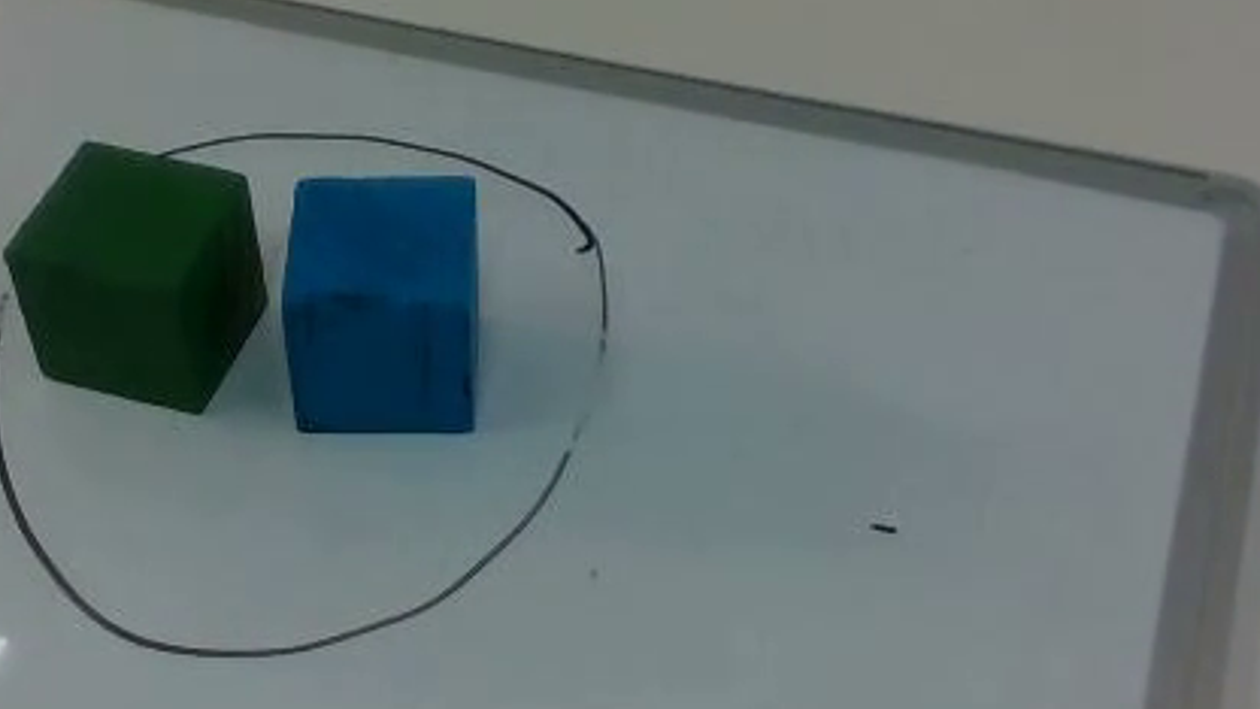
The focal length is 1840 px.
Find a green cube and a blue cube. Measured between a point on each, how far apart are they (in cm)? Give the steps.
Green cube: pixel (131, 262), depth ≈ 48.8 cm
Blue cube: pixel (383, 271), depth ≈ 47.9 cm
Difference in the image plane ≈ 6.7 cm
Depth difference = 48.8 - 47.9 = 0.9 cm
Total distance = sqrt(difference in the image plane^2 + depth difference^2) = sqrt(6.7^2 + 0.9^2) = 6.8 cm
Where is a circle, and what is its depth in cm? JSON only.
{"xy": [219, 534], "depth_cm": 49.3}
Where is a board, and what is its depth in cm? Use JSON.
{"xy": [813, 580], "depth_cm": 47.7}
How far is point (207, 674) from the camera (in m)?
0.46
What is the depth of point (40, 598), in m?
0.48
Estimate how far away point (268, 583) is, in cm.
48.2
